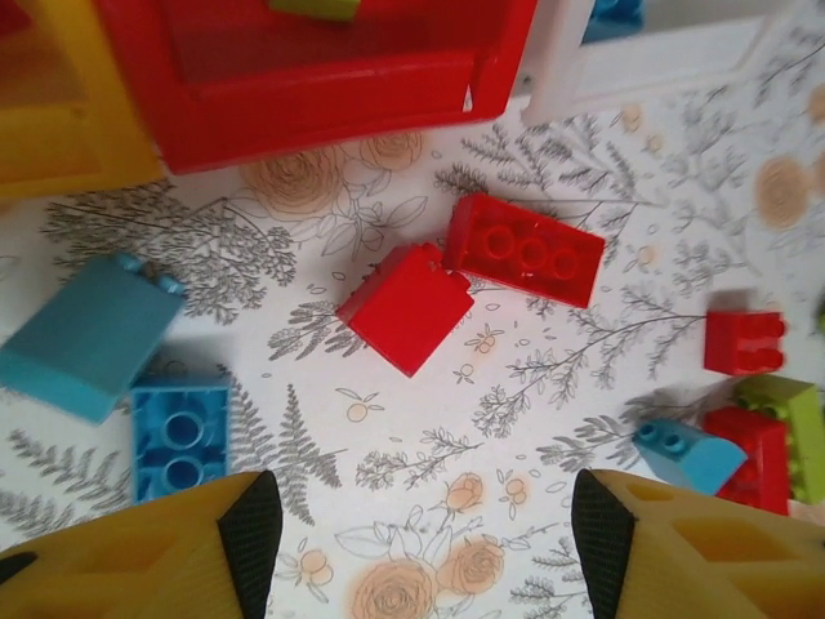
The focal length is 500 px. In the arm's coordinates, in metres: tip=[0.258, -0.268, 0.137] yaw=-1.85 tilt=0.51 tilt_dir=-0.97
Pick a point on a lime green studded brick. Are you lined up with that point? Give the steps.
Lime green studded brick: at (789, 400)
Spot straight below the gripper: (327, 376)
Error right in the image ≈ 0.223 m
Error up in the image ≈ -0.023 m
Image right, in the arm's axes = (cos(yaw), sin(yaw)) = (cos(-1.85), sin(-1.85)) = (-0.276, -0.961)
Image up, in the arm's axes = (-sin(yaw), cos(yaw)) = (0.961, -0.276)
Move = error right × image right + error up × image up = 0.223 × (-0.276, -0.961) + (-0.023) × (0.961, -0.276) = (-0.084, -0.208) m
Target = tip + move = (0.258, -0.268) + (-0.084, -0.208) = (0.174, -0.476) m
Distance to move = √((-0.084)² + (-0.208)²) = 0.224 m
Lined up (within 0.02 m)? 0.224 ≥ 0.02, so no
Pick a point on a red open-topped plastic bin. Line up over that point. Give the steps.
Red open-topped plastic bin: at (236, 80)
Spot straight below the gripper: (327, 376)
Error right in the image ≈ -0.031 m
Error up in the image ≈ 0.098 m
Image right, in the arm's axes = (cos(yaw), sin(yaw)) = (cos(-1.85), sin(-1.85)) = (-0.276, -0.961)
Image up, in the arm's axes = (-sin(yaw), cos(yaw)) = (0.961, -0.276)
Move = error right × image right + error up × image up = -0.031 × (-0.276, -0.961) + 0.098 × (0.961, -0.276) = (0.103, 0.003) m
Target = tip + move = (0.258, -0.268) + (0.103, 0.003) = (0.361, -0.265) m
Distance to move = √(0.103² + 0.003²) = 0.103 m
Lined up before moving (within 0.02 m)? 0.103 ≥ 0.02, so no
